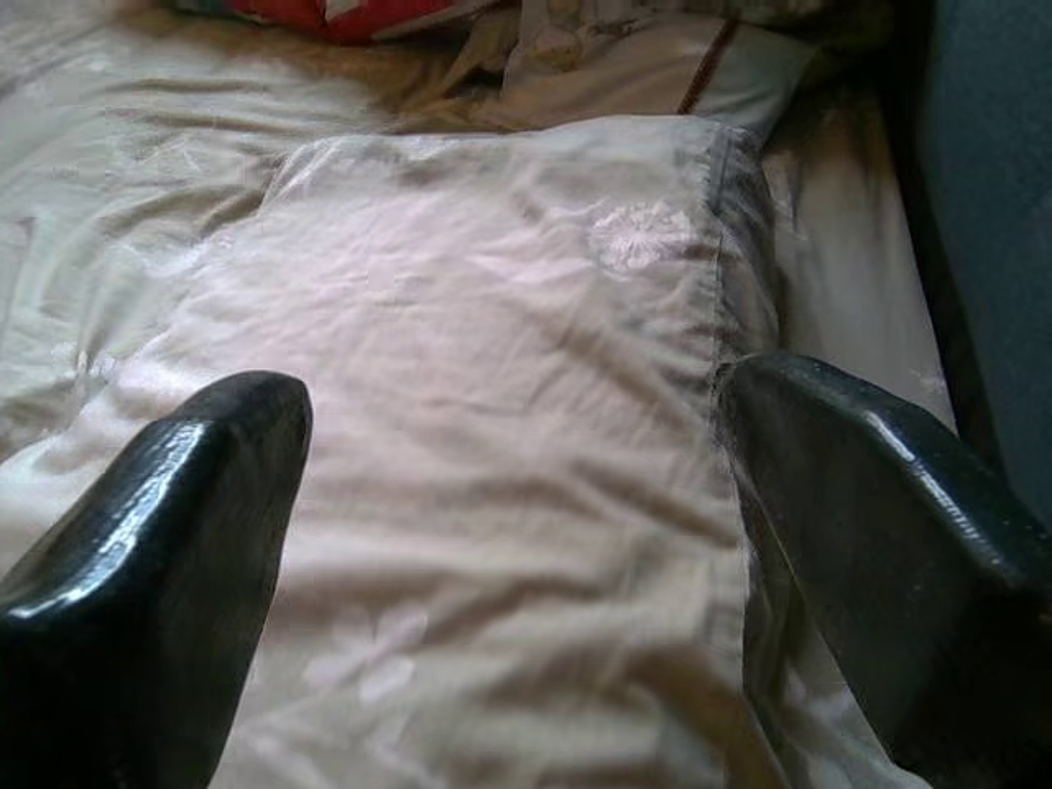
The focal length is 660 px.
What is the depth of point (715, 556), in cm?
23.9
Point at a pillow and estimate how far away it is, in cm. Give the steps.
Location: (585, 61)
Endpoints: (510, 63), (803, 74)
Span in pixels = sqrt((803 - 510)^2 + (74 - 63)^2) = 293 px
Real span ≈ 29.2 cm
Distance = focal length * real span / span in pixels = 660 * 29.2 / 293 = 65.8 cm
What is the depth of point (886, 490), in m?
0.067
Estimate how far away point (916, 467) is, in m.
0.065
